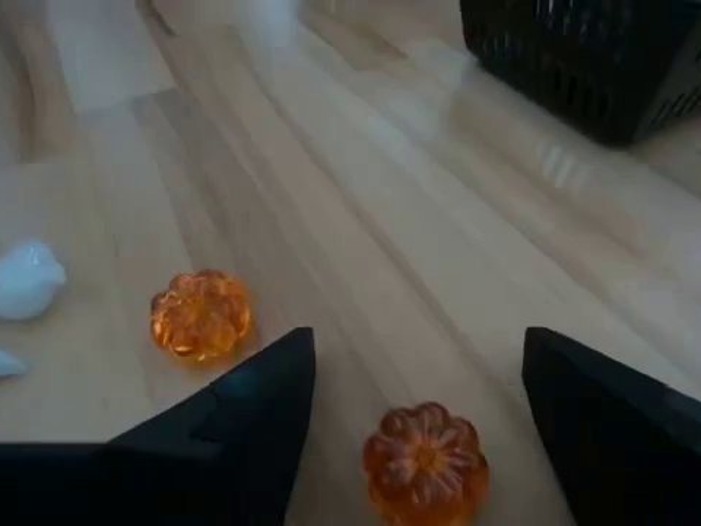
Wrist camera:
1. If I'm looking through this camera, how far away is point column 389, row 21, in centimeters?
approximately 23 centimeters
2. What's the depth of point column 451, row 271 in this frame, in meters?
approximately 0.13 meters
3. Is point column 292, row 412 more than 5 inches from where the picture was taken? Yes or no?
no
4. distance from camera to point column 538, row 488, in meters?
approximately 0.09 meters
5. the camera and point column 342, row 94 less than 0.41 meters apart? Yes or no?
yes
